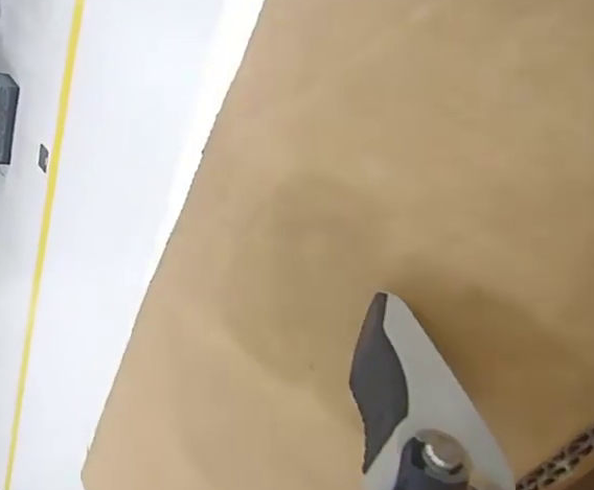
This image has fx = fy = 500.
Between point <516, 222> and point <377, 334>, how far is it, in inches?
1.4 inches
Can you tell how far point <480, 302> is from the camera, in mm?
122 millimetres
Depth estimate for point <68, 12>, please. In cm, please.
193.9 centimetres
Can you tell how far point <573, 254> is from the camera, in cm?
11.3 centimetres
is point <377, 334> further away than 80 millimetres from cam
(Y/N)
Y
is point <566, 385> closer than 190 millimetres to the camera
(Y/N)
Y
